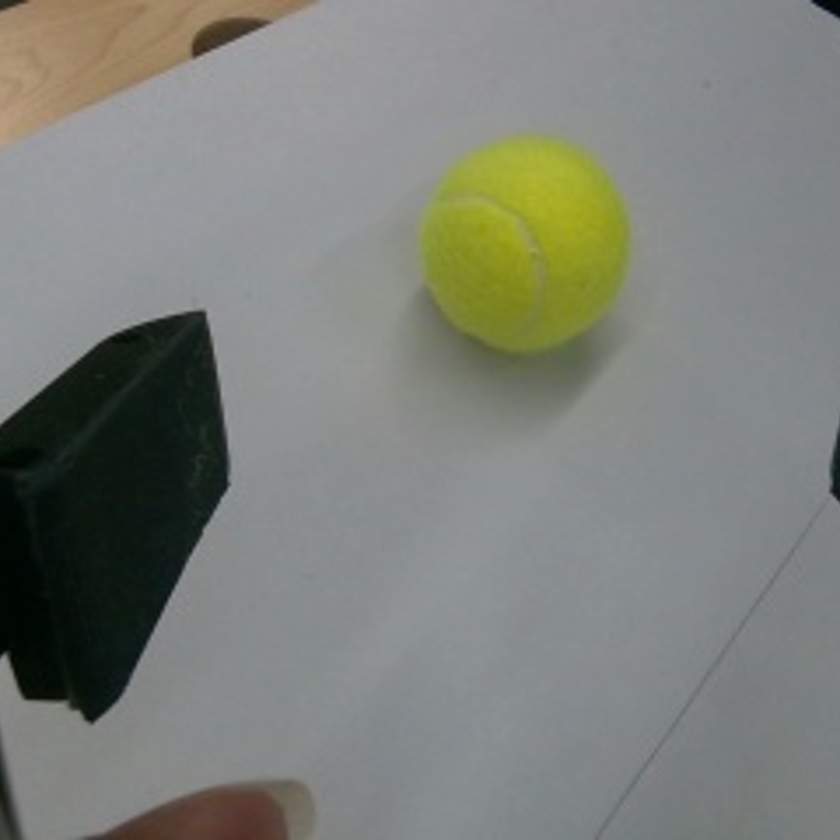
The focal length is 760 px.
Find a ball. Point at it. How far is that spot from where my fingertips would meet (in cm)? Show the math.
Where the fingertips would meet: at (516, 387), depth ≈ 10.8 cm
Ball: at (526, 243), depth ≈ 21.6 cm
Forward = object depth - fingertip depth = 21.6 - 10.8 = 10.8 cm
Right of the fingertips ≈ 0.8 cm
Down from the fingertips ≈ -4.6 cm
Straight-line distance = sqrt(forward^2 + right^2 + down^2) = sqrt(10.8^2 + 0.8^2 + (-4.6)^2) = 11.8 cm
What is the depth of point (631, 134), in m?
0.333
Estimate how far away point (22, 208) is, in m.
0.264
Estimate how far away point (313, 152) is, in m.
0.298
